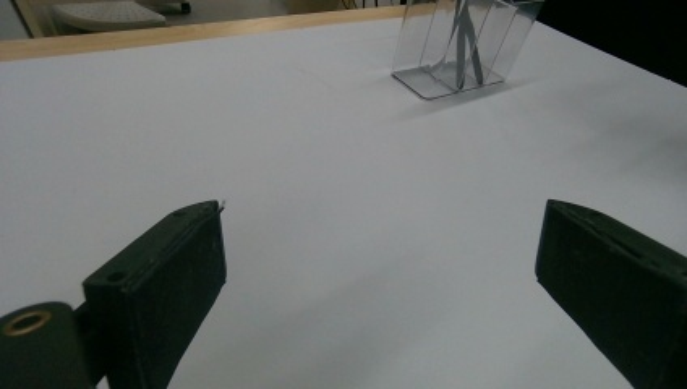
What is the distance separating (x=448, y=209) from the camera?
235 mm

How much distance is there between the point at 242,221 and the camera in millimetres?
207

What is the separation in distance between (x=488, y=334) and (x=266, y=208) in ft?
0.464

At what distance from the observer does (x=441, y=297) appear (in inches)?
7.38

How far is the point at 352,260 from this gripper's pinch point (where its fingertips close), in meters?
0.091

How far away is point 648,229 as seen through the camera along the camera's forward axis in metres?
0.247

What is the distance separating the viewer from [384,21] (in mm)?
481

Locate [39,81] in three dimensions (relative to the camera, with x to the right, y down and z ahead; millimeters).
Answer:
(-244, -90, 281)

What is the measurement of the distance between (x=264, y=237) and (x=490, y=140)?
0.212 meters

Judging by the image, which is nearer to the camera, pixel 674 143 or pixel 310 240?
pixel 310 240

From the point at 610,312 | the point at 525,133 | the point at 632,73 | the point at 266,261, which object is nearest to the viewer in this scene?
the point at 610,312

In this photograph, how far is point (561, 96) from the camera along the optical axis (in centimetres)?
38.4

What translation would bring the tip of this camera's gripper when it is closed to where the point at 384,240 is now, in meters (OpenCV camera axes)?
(0.015, 0.022, 0.098)

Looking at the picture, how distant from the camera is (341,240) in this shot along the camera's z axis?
0.207 metres

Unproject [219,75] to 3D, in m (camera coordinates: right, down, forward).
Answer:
(-0.113, -0.109, 0.322)

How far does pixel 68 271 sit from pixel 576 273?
209 mm

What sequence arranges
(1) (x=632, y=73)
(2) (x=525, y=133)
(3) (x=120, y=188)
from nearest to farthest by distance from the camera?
(3) (x=120, y=188)
(2) (x=525, y=133)
(1) (x=632, y=73)

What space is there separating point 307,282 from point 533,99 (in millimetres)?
323

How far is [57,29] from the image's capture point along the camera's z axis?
1.504m

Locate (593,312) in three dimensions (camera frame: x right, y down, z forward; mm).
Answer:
(49, 23, 67)

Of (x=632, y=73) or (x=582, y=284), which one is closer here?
(x=582, y=284)

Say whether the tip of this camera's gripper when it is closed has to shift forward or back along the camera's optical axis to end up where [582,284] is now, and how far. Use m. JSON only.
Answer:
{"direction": "back", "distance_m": 0.043}

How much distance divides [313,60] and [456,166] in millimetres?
193

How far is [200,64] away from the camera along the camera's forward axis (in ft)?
1.094

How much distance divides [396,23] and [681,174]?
35.8 centimetres

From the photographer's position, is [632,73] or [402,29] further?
[632,73]

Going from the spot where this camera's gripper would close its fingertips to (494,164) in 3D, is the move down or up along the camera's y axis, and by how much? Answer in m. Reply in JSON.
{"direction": "up", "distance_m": 0.030}
